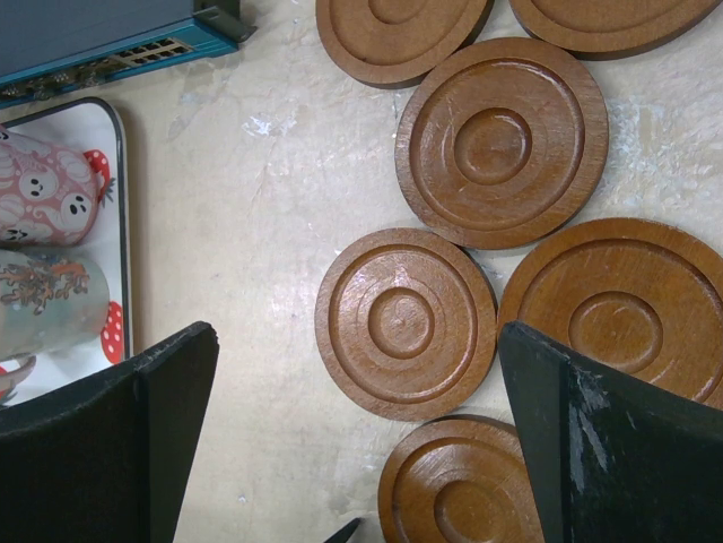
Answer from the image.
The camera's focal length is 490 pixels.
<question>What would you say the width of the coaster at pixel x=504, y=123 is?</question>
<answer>Around 10.8 centimeters, I'd say.</answer>
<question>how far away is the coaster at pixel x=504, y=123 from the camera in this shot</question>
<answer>That's 25.6 centimeters.</answer>
